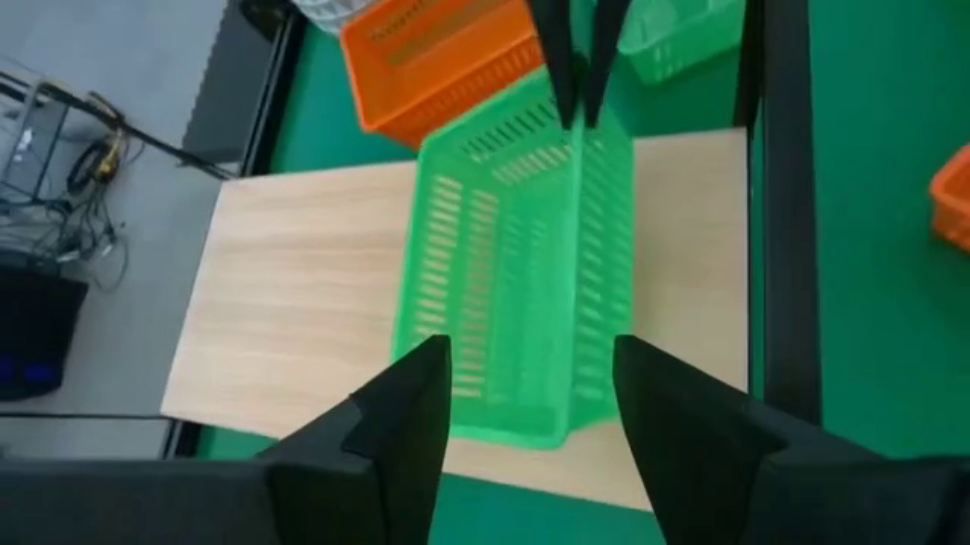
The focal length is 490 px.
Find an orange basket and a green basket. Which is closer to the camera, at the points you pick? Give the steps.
Orange basket: at (435, 52), depth ≈ 41.5 cm
Green basket: at (517, 282), depth ≈ 26.3 cm
Comparison: 26.3 < 41.5
Closer: green basket
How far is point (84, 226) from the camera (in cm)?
202.0
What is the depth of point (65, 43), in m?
2.553
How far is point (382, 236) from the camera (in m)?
0.336
